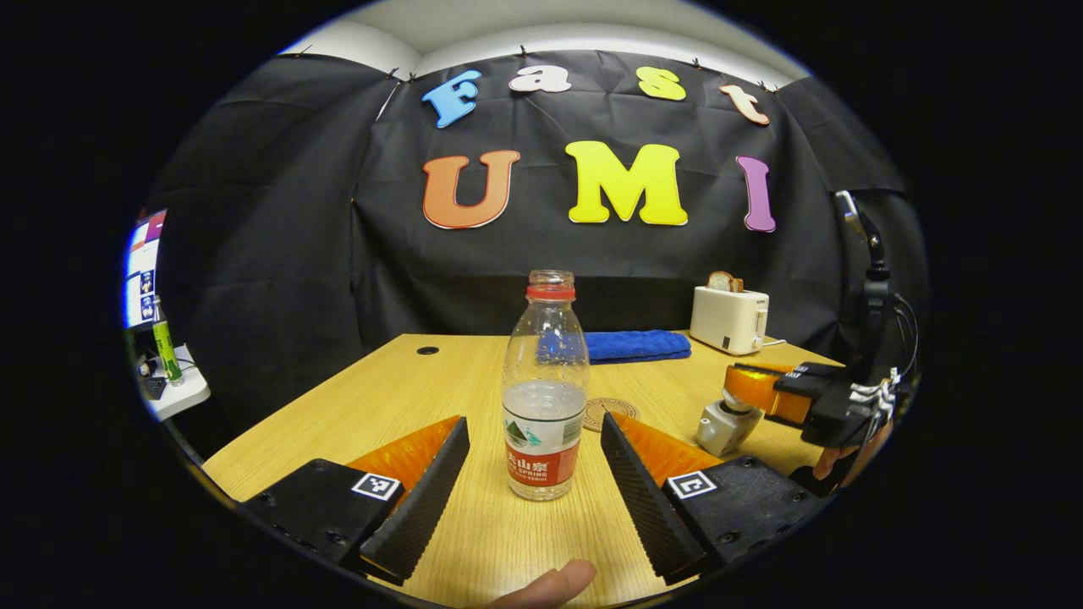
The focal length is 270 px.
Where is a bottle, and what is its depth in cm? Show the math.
Pixel: (546, 364)
Edge pixels: (502, 380), (586, 389)
Span in pixels = sqrt((586 - 502)^2 + (389 - 380)^2) = 84 px
True span ≈ 5.0 cm
Distance from the camera = focal length * true span / span in pixels = 270 * 5.0 / 84 = 16.1 cm
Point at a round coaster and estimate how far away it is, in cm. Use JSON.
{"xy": [599, 404], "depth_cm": 34.2}
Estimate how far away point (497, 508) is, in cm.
16.4
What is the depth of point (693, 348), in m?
0.56
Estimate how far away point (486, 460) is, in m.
0.23
